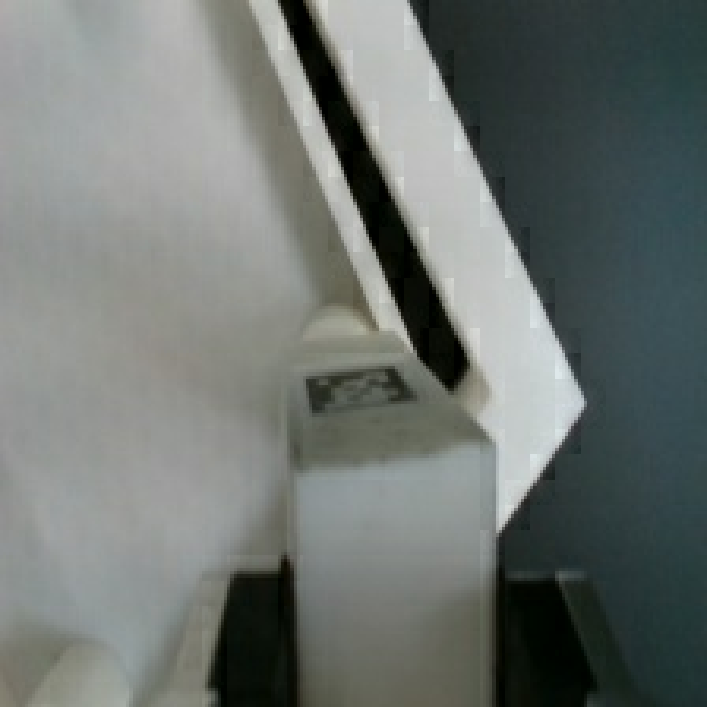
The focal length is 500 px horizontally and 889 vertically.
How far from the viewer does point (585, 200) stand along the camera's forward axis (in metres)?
0.170

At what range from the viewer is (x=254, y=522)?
0.176 metres

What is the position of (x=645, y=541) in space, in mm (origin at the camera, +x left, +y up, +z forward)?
(-103, -39, 179)

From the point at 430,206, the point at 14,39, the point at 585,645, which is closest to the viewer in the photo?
the point at 585,645

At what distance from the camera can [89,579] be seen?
0.177 metres

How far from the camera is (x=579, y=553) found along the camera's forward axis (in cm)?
18.0

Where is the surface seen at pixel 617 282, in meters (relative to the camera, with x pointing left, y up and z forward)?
(-0.089, 0.013, 0.172)

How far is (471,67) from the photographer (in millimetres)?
167

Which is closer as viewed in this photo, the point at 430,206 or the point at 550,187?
the point at 430,206

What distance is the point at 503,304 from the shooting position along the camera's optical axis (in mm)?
145

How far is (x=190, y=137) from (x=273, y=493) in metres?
0.073

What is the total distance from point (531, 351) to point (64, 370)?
153 mm

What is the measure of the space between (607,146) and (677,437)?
0.207ft

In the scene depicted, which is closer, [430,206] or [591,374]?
[430,206]

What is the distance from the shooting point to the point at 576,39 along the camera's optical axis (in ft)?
0.547

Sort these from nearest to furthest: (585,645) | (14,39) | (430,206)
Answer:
(585,645) < (430,206) < (14,39)

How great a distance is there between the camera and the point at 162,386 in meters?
0.172

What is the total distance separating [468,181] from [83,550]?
0.149m

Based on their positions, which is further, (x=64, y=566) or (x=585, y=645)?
(x=64, y=566)

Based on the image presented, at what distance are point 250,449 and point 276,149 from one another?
59 mm

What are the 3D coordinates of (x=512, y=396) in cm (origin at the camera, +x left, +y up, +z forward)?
(-4.6, -0.8, 14.7)

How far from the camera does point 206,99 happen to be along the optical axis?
0.541ft

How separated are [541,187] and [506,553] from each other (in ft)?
0.241
